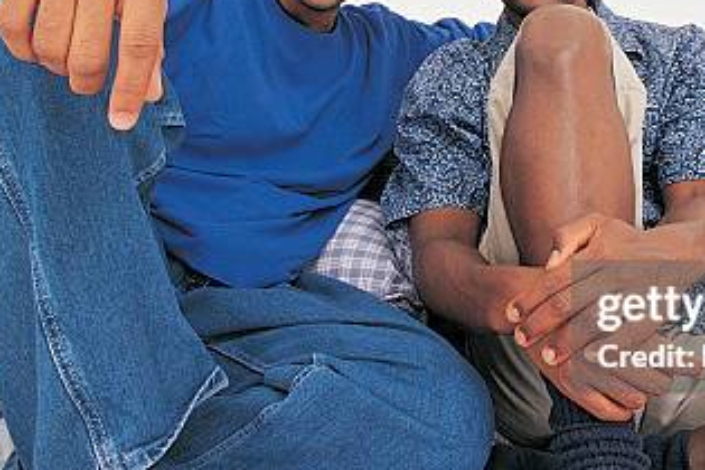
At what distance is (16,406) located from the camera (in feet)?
3.39

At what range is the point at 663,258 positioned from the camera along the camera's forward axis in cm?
105

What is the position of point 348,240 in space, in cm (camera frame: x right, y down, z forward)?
(0, 1, 145)

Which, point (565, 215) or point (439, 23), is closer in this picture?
point (565, 215)

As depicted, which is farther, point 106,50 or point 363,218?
point 363,218

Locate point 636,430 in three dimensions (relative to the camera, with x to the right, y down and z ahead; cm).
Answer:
(28, 19, 116)

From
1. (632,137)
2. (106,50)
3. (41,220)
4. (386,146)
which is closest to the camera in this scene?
(106,50)

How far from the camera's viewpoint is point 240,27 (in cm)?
143

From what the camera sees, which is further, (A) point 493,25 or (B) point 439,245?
(A) point 493,25

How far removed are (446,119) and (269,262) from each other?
0.27 metres

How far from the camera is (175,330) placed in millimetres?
1013

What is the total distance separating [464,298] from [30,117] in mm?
527

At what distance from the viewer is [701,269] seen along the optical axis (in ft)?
3.89

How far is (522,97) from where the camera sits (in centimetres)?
115

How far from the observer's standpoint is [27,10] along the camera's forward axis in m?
0.77

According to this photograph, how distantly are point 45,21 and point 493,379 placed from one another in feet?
2.45

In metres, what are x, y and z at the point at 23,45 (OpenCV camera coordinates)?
(-0.21, -0.12, 0.79)

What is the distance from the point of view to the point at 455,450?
3.76 ft

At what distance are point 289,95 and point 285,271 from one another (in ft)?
0.69

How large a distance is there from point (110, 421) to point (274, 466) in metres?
0.17

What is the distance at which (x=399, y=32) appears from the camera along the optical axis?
5.33ft

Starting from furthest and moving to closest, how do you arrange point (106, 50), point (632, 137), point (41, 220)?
point (632, 137) → point (41, 220) → point (106, 50)

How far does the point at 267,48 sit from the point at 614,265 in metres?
0.62
